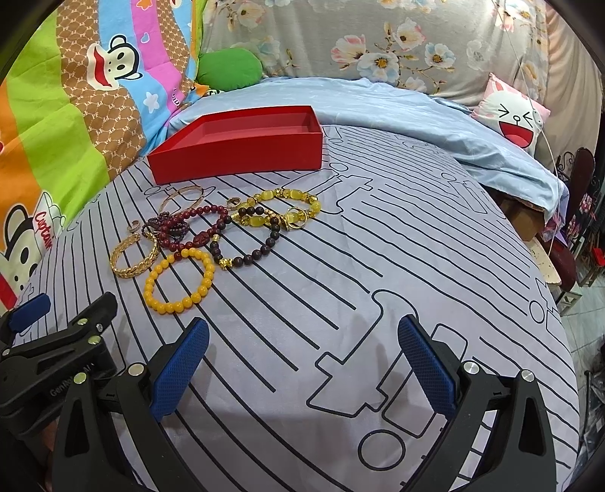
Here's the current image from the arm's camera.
Input: Distance of the spot at pixel (269, 254) from the lens (meters)?
Output: 0.188 m.
Input: Straight-line distance, the spot at pixel (269, 254) to the spot at pixel (414, 163) (meters)?
Output: 0.285 m.
Input: Compute the norm of the vector from the spot at pixel (209, 199) to the spot at pixel (302, 267). I need it in meters.
Output: 0.147 m.
